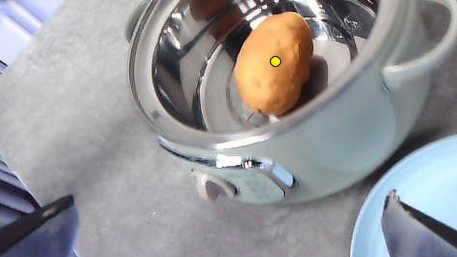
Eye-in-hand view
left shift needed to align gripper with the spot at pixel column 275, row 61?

No.

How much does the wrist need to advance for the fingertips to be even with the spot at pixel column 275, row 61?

239 millimeters.

